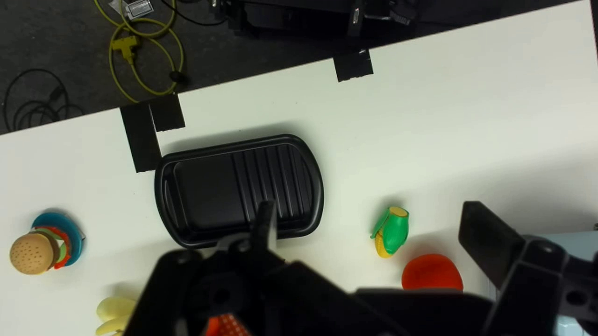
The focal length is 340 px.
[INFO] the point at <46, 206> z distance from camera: 587 mm.
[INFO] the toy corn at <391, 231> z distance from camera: 471 mm.
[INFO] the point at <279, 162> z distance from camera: 514 mm.
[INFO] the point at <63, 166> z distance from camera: 570 mm.
